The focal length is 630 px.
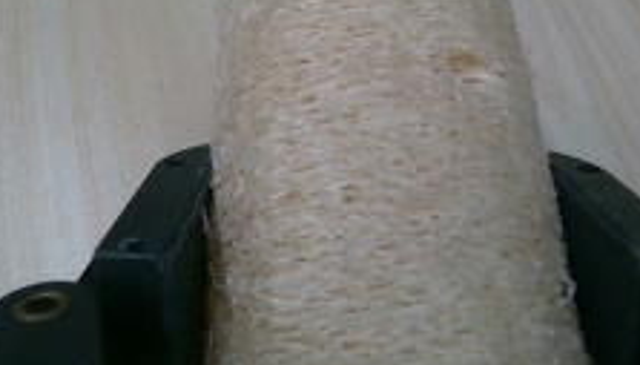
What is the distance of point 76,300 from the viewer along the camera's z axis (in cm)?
6.5

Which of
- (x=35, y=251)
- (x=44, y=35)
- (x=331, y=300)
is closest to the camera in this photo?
(x=331, y=300)

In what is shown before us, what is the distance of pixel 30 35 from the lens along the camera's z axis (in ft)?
0.515

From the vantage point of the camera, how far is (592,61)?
149 mm

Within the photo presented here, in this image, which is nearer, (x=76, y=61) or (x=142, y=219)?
(x=142, y=219)

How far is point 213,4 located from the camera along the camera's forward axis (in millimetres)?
158

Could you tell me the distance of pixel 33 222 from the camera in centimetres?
13.8

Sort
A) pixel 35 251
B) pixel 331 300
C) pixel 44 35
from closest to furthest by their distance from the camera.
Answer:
pixel 331 300
pixel 35 251
pixel 44 35

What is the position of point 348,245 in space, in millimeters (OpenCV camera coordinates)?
(3, 6, 61)

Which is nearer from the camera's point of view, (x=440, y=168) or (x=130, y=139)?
(x=440, y=168)

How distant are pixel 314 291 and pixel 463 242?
1.5cm

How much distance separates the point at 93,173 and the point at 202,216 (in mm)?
74

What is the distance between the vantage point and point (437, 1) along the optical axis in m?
0.072

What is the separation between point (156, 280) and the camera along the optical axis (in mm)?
65

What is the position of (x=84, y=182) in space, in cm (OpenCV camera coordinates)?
(-5.4, 0.0, 14.2)

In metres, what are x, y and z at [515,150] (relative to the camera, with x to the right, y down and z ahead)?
(0.021, -0.004, 0.068)

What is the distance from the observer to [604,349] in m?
0.070

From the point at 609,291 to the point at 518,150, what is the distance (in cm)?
1.8

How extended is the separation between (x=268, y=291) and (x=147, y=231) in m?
0.017

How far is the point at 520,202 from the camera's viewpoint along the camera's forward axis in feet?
0.218

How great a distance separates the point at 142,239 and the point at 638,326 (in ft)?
0.174
